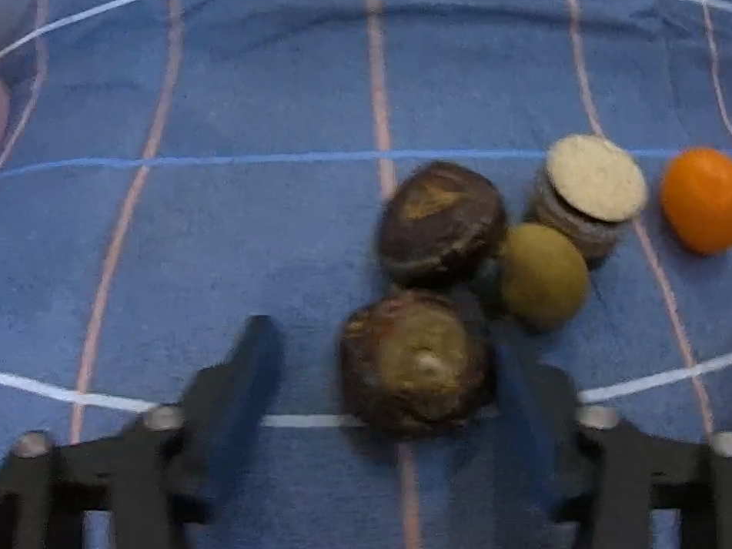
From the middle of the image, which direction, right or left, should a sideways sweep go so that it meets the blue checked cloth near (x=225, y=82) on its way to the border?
left

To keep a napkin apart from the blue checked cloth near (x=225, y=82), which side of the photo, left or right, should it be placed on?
right

